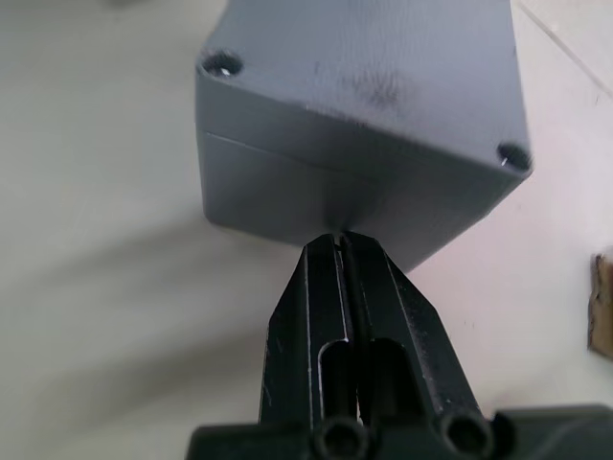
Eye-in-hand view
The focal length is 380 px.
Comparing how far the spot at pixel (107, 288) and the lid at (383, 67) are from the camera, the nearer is the lid at (383, 67).
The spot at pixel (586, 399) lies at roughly 12 centimeters from the camera.
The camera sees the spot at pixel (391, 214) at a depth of 9 centimeters.
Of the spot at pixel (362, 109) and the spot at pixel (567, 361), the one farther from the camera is the spot at pixel (567, 361).
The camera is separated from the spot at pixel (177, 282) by 10 centimeters.
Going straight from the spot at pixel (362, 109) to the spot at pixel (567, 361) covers 11 centimeters.
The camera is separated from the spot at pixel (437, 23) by 9 centimeters.
